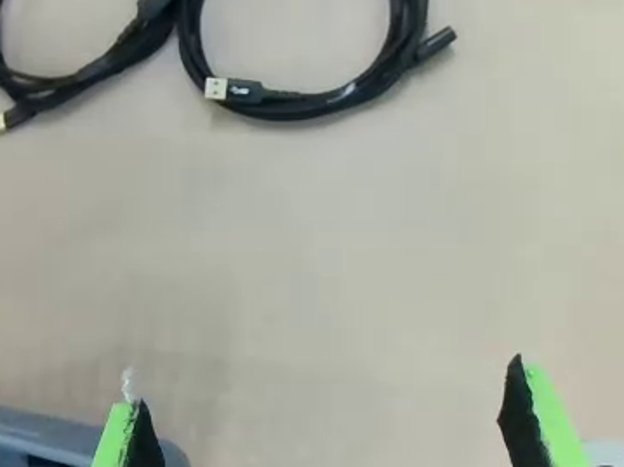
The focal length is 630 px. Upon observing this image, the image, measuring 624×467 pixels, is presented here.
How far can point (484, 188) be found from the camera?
0.37m

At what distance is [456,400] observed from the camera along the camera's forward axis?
34.9 centimetres

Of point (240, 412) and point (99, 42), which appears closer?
point (240, 412)

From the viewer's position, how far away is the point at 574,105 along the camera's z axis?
37.7cm

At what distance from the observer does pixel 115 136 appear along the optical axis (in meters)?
0.39

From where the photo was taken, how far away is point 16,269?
1.246 ft

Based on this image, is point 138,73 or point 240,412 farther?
point 138,73

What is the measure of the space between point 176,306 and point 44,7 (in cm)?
24.5

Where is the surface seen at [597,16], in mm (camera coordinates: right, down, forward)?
(199, -148, 388)

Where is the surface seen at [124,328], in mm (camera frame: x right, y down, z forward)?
(-113, 58, 368)

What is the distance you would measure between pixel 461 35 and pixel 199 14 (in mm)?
173

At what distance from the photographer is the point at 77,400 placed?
14.22 inches

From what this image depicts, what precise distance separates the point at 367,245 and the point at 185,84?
0.511 feet

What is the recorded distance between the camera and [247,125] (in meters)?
0.39

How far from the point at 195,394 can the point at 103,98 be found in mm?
202

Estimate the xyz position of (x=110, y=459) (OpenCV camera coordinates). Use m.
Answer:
(-0.039, 0.045, 0.116)

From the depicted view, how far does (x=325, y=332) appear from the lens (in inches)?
14.19

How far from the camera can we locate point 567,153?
37.2 centimetres

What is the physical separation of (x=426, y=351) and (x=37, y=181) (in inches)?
10.63

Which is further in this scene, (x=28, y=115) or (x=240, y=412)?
(x=28, y=115)

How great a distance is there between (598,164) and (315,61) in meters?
0.19
